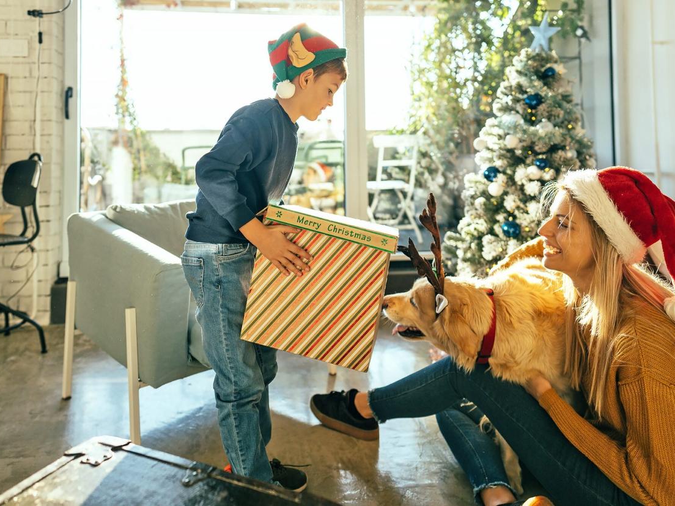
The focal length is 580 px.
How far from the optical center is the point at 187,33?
3769 mm

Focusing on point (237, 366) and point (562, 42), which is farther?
point (562, 42)

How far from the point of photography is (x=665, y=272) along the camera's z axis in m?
1.85

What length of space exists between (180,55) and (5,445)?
2.67 meters

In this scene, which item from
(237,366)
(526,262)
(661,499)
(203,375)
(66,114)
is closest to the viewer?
(661,499)

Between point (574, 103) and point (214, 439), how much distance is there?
3000 millimetres

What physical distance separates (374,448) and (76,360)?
1680 mm

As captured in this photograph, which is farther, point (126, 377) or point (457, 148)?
point (457, 148)

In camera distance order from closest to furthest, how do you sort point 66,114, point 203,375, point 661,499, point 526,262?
point 661,499 → point 526,262 → point 203,375 → point 66,114

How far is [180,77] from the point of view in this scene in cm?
377

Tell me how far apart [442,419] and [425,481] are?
0.63 ft

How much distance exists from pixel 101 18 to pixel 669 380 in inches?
147

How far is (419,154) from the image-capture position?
396 cm

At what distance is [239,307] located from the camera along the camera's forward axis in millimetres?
1425

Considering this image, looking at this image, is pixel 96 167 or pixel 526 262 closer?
pixel 526 262

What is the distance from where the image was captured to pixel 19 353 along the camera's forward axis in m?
2.92

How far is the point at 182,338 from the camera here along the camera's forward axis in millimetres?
1821

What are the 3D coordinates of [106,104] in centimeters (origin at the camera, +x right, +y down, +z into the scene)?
(-149, -96, 369)

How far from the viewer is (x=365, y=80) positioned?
3.84m

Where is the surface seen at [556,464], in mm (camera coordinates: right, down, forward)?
(494, 477, 1315)

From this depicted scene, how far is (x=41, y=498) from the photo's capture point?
35.3 inches

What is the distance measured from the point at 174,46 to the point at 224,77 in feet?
1.22

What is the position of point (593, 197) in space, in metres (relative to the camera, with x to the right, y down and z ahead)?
(0.55, -0.12, 1.25)
